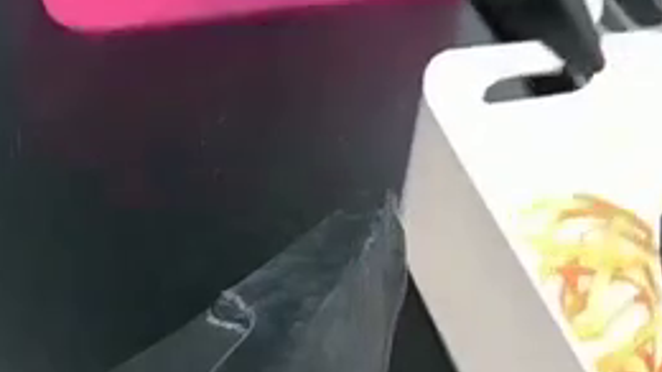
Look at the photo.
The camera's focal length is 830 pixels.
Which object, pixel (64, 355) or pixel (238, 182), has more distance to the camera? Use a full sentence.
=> Comparing pixel (64, 355) with pixel (238, 182), the object at greater depth is pixel (238, 182).
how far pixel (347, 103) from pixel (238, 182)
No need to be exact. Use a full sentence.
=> The distance of pixel (347, 103) from pixel (238, 182) is about 0.07 metres.
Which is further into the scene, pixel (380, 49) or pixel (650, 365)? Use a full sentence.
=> In terms of distance to the camera, between pixel (380, 49) and pixel (650, 365) the larger belongs to pixel (380, 49).
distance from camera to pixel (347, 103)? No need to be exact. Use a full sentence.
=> The camera depth at pixel (347, 103) is 0.40 metres.
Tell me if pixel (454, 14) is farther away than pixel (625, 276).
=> Yes
